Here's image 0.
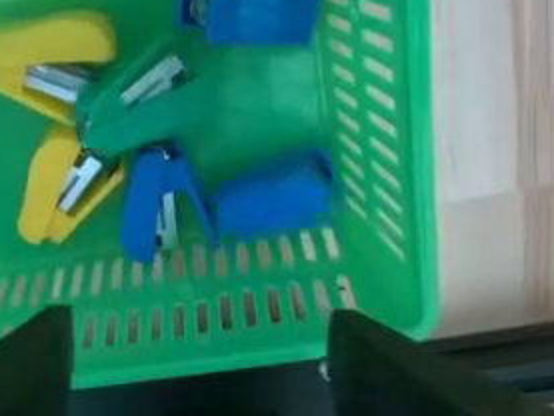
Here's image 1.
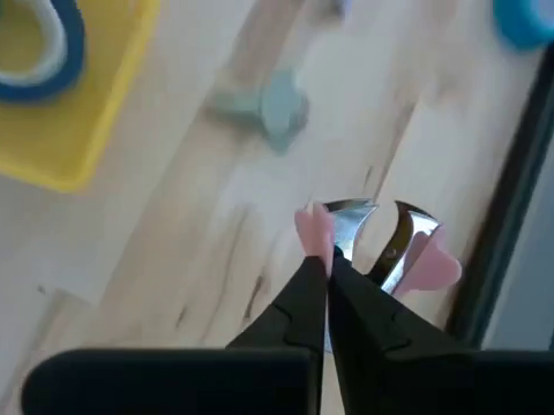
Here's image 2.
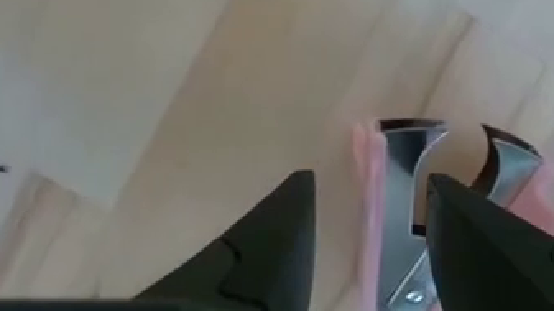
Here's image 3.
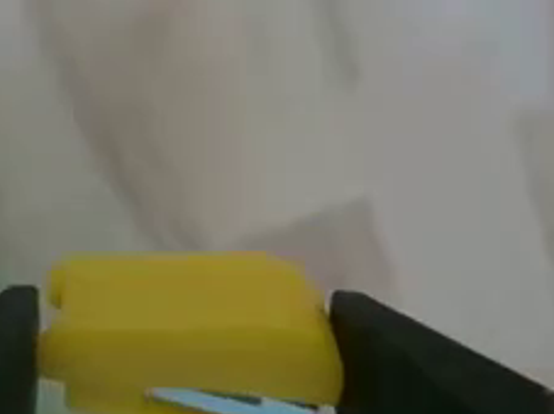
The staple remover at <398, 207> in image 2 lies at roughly five inches from the camera.
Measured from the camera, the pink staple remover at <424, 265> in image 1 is five inches away.
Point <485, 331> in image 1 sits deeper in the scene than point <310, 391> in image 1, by nine inches.
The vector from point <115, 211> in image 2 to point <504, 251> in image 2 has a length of four inches.
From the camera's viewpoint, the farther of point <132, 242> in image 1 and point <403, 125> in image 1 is point <403, 125> in image 1.
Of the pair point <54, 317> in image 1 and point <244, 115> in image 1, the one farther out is point <244, 115> in image 1.
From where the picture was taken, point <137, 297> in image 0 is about eight inches away.
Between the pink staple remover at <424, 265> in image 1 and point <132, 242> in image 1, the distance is six inches.
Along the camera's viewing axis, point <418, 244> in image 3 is nine inches out.
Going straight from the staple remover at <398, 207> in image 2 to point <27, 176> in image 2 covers three inches.
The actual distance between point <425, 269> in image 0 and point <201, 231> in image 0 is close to three inches.
